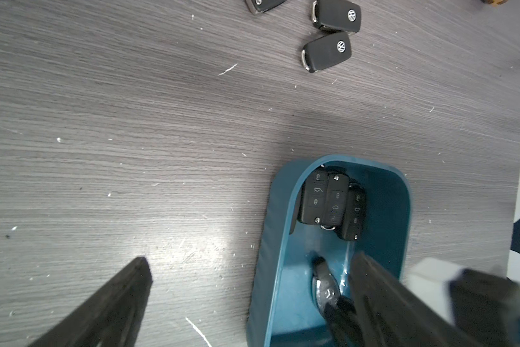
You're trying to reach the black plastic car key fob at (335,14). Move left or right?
For the black plastic car key fob at (335,14), it's right.
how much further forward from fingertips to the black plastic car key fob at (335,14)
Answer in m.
It's 0.227 m.
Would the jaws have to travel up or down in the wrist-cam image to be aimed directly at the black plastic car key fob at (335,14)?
Move up in the image.
